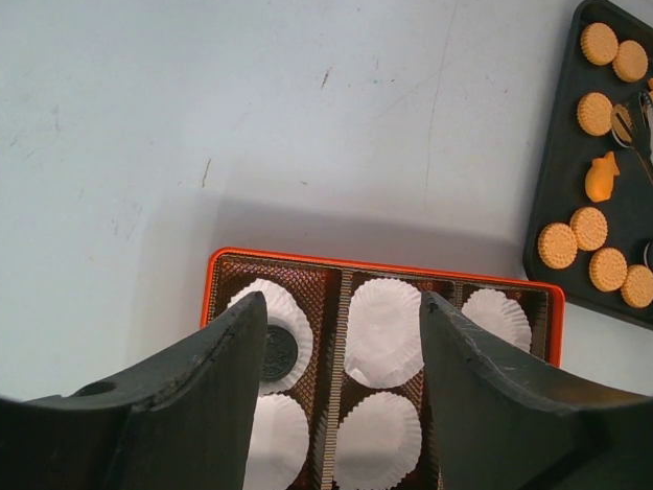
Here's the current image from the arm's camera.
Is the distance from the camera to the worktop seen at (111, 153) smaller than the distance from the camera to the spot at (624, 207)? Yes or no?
Yes.
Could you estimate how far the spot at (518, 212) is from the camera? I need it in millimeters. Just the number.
466
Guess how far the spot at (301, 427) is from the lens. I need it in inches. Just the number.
14.7
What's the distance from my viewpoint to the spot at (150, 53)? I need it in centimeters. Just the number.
37.4
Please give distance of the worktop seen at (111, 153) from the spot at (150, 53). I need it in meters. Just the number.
0.089
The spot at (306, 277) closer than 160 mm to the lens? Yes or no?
No.
